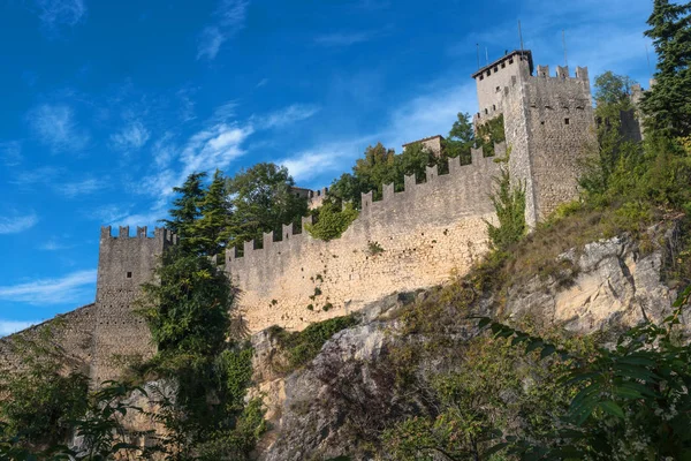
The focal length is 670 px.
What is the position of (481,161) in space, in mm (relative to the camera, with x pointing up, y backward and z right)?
(2824, -27438, 5625)

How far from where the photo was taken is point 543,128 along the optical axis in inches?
1017

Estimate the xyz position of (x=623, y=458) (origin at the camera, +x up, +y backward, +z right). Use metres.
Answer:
(-1.23, -3.61, 1.51)

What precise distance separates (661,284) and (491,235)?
730cm

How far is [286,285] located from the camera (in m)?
31.4

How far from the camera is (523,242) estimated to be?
24469mm

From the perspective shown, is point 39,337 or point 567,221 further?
point 39,337

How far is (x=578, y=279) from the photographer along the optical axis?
2178cm

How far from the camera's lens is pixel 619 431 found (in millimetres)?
3678

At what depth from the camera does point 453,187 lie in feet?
91.3

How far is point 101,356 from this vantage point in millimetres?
31438

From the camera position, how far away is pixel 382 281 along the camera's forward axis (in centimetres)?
2855

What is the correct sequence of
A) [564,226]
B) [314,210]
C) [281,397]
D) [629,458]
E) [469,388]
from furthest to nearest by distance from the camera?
[314,210] > [281,397] > [564,226] > [469,388] > [629,458]

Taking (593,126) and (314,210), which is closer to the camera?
(593,126)

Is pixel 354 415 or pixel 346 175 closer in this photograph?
pixel 354 415

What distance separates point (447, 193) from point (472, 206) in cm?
133

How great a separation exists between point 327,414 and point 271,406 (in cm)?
456

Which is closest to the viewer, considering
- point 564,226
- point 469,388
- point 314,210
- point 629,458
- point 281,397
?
point 629,458

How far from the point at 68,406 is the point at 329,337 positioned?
10.3 metres

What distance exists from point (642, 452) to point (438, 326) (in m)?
20.8

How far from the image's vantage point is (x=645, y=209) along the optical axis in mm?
21891

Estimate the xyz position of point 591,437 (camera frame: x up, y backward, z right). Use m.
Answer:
(-1.19, -3.82, 1.41)

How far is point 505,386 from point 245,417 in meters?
15.6
